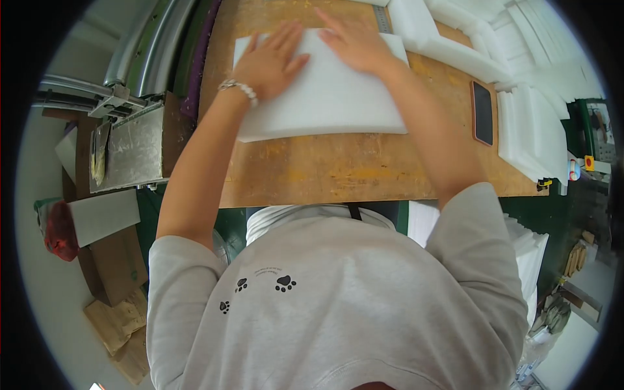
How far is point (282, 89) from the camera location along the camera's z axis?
0.25 metres

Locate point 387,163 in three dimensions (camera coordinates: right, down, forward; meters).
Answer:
(0.128, -0.084, 0.356)

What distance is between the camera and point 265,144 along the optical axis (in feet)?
1.11

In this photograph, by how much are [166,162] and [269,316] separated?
0.920 ft

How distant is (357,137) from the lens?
1.135ft

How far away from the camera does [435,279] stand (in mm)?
165

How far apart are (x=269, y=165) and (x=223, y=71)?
23.2 centimetres

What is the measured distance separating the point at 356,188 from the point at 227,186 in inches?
9.46

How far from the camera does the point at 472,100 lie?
0.33m

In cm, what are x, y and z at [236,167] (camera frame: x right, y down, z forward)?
(-15.3, -7.5, 34.3)

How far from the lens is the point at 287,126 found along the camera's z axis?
0.28 metres

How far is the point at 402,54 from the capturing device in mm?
250

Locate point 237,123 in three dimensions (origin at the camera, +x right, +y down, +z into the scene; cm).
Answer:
(-10.6, -10.9, 22.7)

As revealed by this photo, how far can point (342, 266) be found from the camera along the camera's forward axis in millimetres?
189

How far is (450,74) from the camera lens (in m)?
0.33
